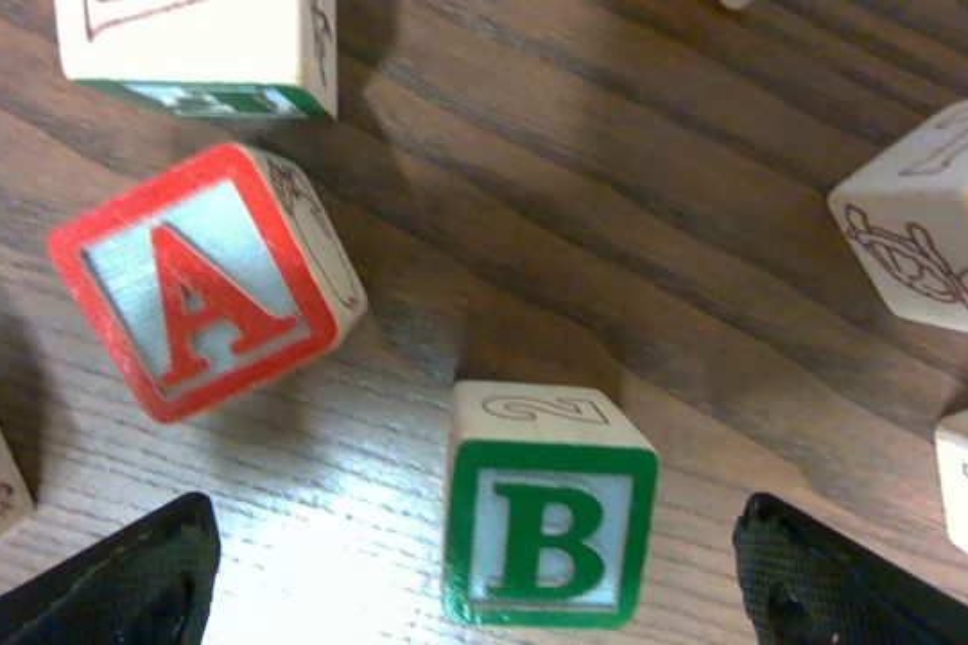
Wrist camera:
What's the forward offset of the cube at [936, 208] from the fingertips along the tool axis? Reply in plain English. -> About 1.4 cm, forward only.
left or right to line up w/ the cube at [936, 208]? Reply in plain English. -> The cube at [936, 208]? right.
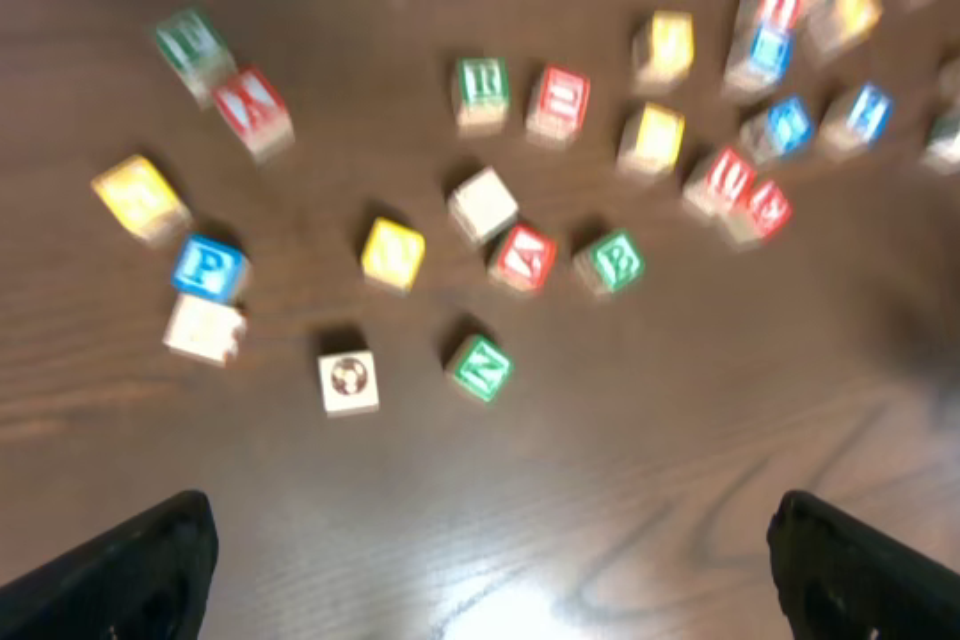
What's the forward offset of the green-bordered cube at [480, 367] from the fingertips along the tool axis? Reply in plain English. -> About 22.8 cm, forward only.
